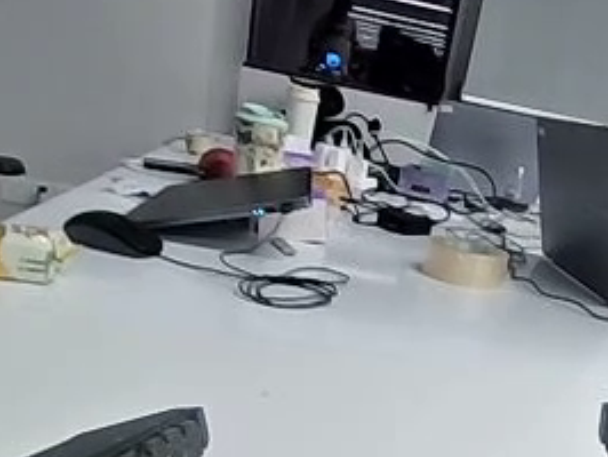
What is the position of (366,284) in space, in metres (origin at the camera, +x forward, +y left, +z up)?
(0.816, -0.074, -0.065)

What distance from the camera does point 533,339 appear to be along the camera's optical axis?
0.71 metres

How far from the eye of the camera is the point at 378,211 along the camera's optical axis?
123.6 cm

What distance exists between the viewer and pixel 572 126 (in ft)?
3.36

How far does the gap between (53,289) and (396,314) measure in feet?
1.06

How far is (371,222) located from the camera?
1198 mm

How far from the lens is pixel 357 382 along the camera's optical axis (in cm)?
52.3

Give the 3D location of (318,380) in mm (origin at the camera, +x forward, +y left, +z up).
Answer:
(512, -11, -113)

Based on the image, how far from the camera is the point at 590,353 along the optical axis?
69.4 centimetres

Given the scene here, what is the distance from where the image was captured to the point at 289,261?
0.86m

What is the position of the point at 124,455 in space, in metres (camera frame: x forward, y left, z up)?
(0.076, 0.020, -0.025)

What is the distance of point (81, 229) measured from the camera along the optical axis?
0.78 meters

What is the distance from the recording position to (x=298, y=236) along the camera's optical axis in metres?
0.97
